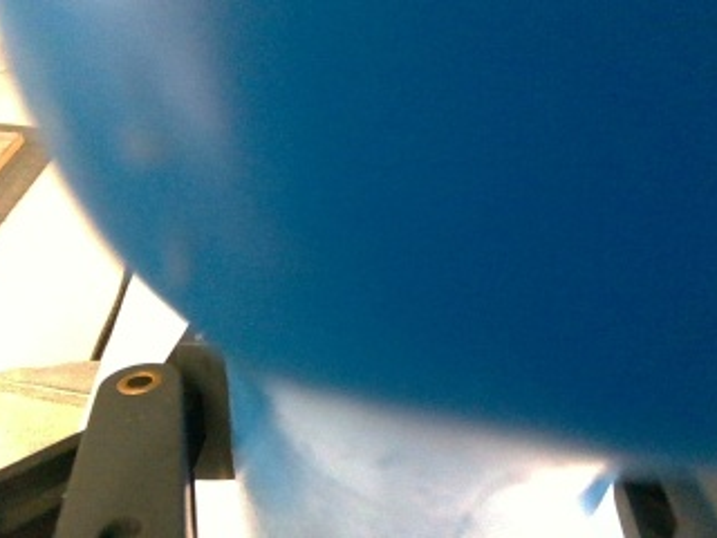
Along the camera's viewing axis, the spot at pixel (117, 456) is 2.4 in out.
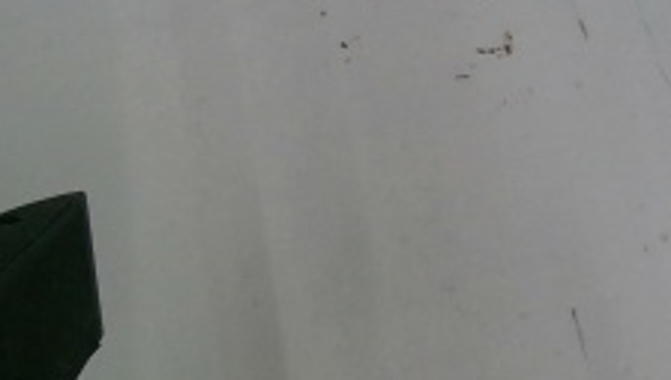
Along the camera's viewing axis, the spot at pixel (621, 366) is 7.9 in out.
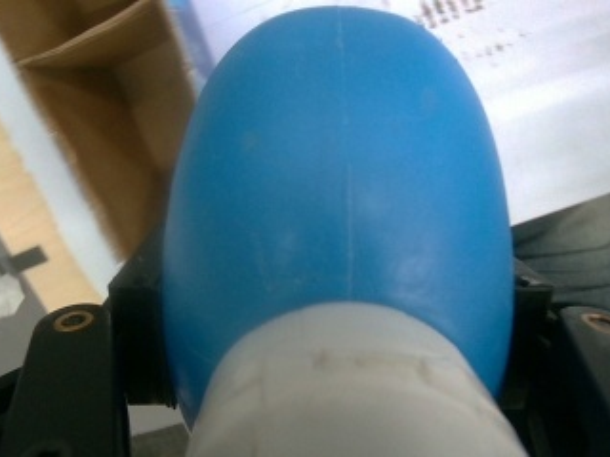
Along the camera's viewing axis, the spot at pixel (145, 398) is 3.2 in out.
